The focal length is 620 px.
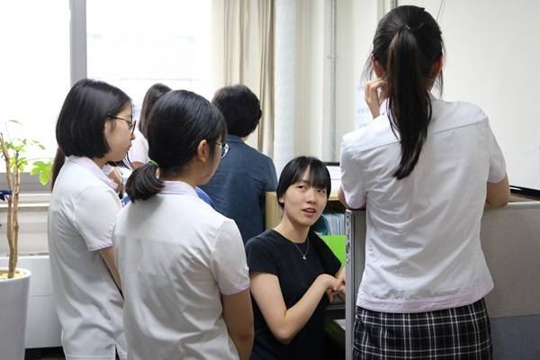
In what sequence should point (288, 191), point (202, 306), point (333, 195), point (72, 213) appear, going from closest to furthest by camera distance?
point (202, 306) → point (72, 213) → point (288, 191) → point (333, 195)

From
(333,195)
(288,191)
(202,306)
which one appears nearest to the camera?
(202,306)

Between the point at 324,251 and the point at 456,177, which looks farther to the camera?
the point at 324,251

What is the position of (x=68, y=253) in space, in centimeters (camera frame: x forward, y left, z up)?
(173, 56, -20)

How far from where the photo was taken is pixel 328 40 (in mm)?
3928

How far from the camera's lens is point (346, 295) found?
154 centimetres

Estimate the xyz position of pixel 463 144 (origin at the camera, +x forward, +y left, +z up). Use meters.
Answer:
(1.31, -0.41, 0.07)

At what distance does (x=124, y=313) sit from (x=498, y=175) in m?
0.89

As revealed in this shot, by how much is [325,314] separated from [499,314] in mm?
619

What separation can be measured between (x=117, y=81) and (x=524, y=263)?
120 inches

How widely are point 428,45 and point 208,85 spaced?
2803mm

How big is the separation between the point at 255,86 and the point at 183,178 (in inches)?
108

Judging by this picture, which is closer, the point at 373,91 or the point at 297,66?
the point at 373,91

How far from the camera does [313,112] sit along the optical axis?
4125mm

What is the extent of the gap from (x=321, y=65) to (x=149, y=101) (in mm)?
1451

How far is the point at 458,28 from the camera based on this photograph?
2.64 meters

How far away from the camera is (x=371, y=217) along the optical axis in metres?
1.40

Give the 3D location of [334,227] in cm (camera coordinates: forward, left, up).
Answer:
(254, -26, -19)

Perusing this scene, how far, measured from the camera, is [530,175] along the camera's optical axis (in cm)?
219

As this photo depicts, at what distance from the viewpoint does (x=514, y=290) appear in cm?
155

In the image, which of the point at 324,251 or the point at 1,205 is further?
the point at 1,205

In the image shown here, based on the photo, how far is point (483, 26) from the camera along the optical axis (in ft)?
8.09

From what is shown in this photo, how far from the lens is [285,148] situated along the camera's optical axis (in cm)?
384
